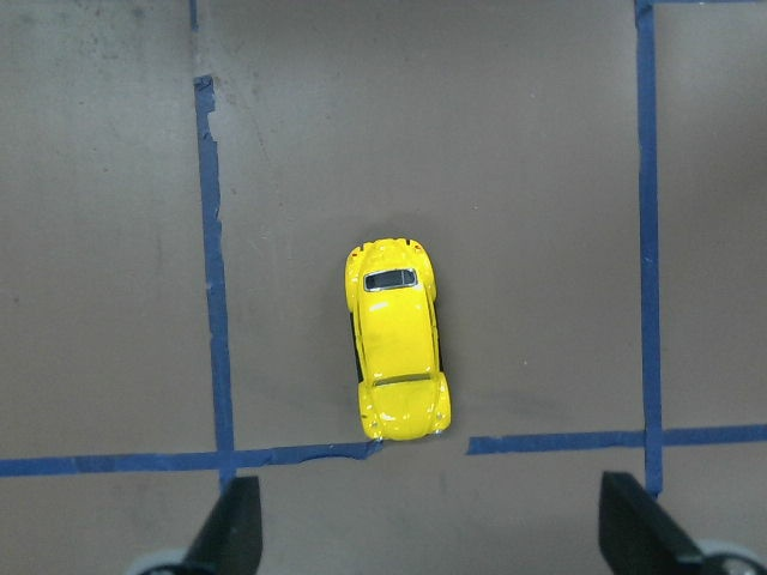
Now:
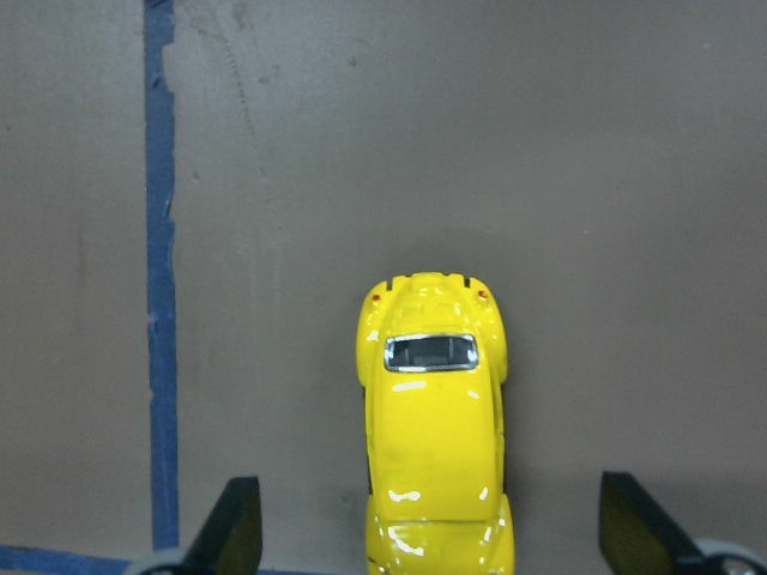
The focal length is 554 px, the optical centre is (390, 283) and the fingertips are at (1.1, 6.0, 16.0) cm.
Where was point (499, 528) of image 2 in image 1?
[440, 390]
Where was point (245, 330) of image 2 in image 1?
[271, 287]
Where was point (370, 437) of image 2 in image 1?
[358, 335]
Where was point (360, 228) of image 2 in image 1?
[340, 216]
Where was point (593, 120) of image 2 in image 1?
[473, 142]
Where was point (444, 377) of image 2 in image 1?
[398, 292]
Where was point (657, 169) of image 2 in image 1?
[512, 168]
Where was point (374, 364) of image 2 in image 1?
[357, 293]
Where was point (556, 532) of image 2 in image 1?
[477, 395]
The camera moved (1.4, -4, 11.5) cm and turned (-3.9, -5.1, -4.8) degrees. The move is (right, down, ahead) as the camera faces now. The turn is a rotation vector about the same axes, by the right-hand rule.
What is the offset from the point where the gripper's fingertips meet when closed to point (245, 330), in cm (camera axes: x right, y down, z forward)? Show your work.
Match in image 1: (271, 287)
Lens distortion: small
Without the rotation = (271, 287) rotated by (3.9, 5.1, 4.8) degrees = (323, 242)
Disparity in y = 242 - 330 = -88 px
Pixels from centre = 242 - 283 = -41 px
Depth = (focal length * move down - pixels from centre * move ahead) / disparity = (554 * (-4) - (-41) * 11.5) / (-88) = (-2216 - (-471.5)) / (-88) = -1744.5 / (-88) = 19.8 cm
Right of the camera = (x - centre x) * depth / focal length = (245 - 390) * 19.8 / 554 = -5.2 cm
Down from the camera = (y - centre y) * depth / focal length = (330 - 283) * 19.8 / 554 = 1.7 cm
Offset = (right, down, depth) - fingertips = (-5.2, 1.7, 19.8) - (1.1, 6.0, 16.0) = (-6.3, -4.3, 3.8) cm
Between the fingers? no
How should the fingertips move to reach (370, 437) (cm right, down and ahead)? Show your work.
Match in image 1: (358, 335)
Lens distortion: small
Without the rotation = (358, 335) rotated by (3.9, 5.1, 4.8) degrees = (405, 296)
Disparity in y = 296 - 437 = -141 px
Pixels from centre = 296 - 283 = 13 px
Depth = (focal length * move down - pixels from centre * move ahead) / disparity = (554 * (-4) - 13 * 11.5) / (-141) = (-2216 - 149.5) / (-141) = -2365.5 / (-141) = 16.8 cm
Right of the camera = (x - centre x) * depth / focal length = (370 - 390) * 16.8 / 554 = -0.6 cm
Down from the camera = (y - centre y) * depth / focal length = (437 - 283) * 16.8 / 554 = 4.7 cm
Offset = (right, down, depth) - fingertips = (-0.6, 4.7, 16.8) - (1.1, 6.0, 16.0) = (-1.7, -1.3, 0.8) cm
Between the fingers? maybe
